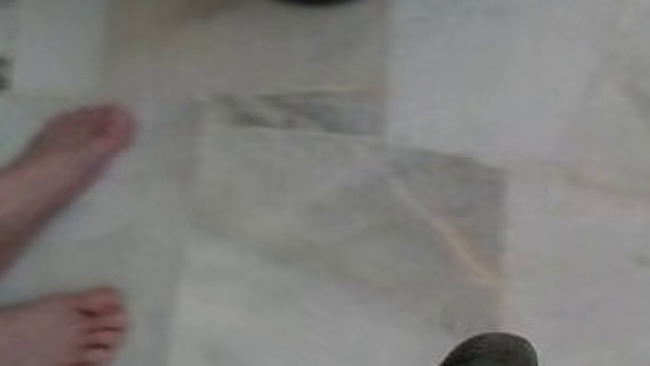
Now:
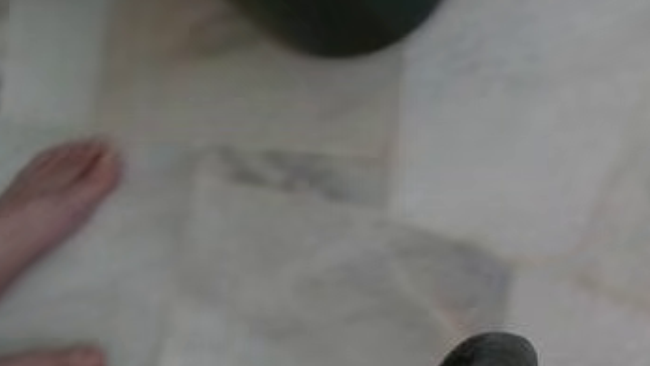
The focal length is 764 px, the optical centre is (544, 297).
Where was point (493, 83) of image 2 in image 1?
[473, 12]
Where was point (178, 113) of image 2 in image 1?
[180, 72]
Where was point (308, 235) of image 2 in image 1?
[310, 165]
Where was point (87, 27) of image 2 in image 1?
[89, 8]
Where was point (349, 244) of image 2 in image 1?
[350, 169]
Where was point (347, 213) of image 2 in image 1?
[346, 141]
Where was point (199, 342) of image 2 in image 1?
[213, 273]
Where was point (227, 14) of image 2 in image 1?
out of view
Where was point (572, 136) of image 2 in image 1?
[550, 50]
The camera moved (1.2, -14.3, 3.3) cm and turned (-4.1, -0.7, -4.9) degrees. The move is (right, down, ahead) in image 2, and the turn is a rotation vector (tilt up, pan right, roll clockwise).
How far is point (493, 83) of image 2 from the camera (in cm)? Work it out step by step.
Match in image 1: (473, 12)
Lens distortion: small
Corrected for the turn = (473, 12) rotated by (4.1, 0.7, 4.9) degrees = (508, -57)
Parallax in y = -57 − 83 = -140 px
Pixels from centre = -57 − 297 = -354 px
Depth = (focal length × move down − pixels from centre × move ahead) / parallax = (764 × (-14.3) − (-354) × 3.3) / (-140) = (-10925.2 − (-1168.2)) / (-140) = -9757 / (-140) = 69.7 cm
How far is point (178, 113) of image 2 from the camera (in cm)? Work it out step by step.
Match in image 1: (180, 72)
Lens distortion: small
Corrected for the turn = (180, 72) rotated by (4.1, 0.7, 4.9) degrees = (206, -18)
Parallax in y = -18 − 113 = -131 px
Pixels from centre = -18 − 297 = -315 px
Depth = (focal length × move down − pixels from centre × move ahead) / parallax = (764 × (-14.3) − (-315) × 3.3) / (-131) = (-10925.2 − (-1039.5)) / (-131) = -9885.7 / (-131) = 75.5 cm
